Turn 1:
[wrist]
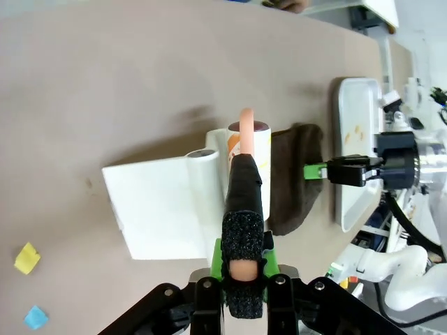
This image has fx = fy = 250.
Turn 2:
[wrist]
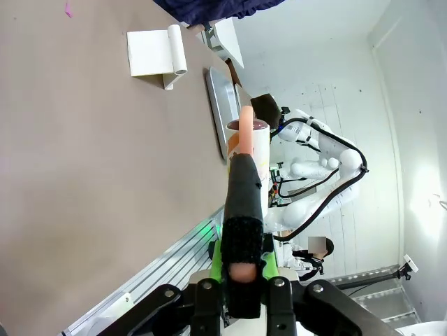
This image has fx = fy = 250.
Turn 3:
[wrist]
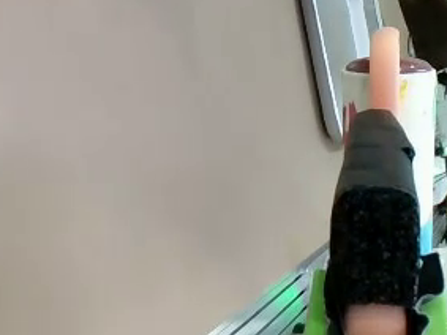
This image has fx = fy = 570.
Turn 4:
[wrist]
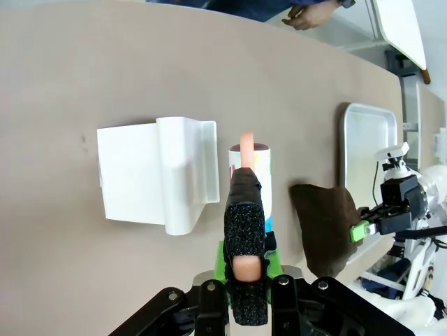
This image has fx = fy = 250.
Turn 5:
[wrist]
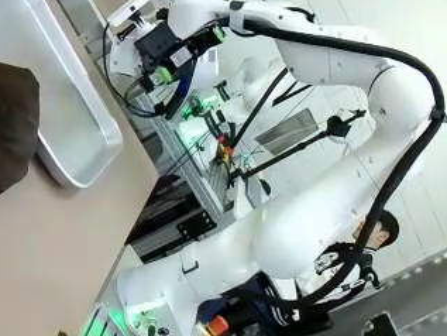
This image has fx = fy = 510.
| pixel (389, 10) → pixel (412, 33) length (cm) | 23.7 |
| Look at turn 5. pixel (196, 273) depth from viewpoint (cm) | 93.4 |
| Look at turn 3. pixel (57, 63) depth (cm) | 39.1 |
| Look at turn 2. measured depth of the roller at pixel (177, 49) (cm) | 45.8 |
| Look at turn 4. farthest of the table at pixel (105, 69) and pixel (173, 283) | pixel (173, 283) |
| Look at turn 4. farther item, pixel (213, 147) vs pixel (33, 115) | pixel (213, 147) |
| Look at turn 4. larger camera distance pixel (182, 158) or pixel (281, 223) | pixel (281, 223) |
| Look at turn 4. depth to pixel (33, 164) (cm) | 22.0 |
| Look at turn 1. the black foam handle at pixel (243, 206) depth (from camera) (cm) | 10.9 |
